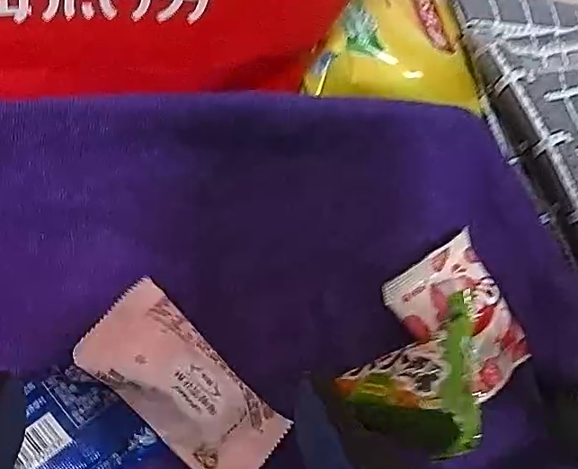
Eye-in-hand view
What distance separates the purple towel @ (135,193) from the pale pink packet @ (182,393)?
About 9.4 centimetres apart.

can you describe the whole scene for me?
a purple cloth fills most of the view, with a pink packet partly over a blue one at the lower left and a patterned green packet overlapping a white and pink one at the lower right. behind the cloth there's something bright red with white lettering and a shiny yellow packet. a grey and white checked fabric shows at the top right.

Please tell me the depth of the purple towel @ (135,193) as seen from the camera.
22.8 centimetres, roughly.

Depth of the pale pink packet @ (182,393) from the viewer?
17.4 centimetres, roughly.

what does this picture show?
several small wrapped packets lie on a purple cloth, with bigger red and yellow packaging behind it.

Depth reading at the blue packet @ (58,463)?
15.2 centimetres or so.

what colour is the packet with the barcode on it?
blue and white

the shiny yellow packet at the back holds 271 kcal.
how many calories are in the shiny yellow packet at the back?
it holds 271 kcal.

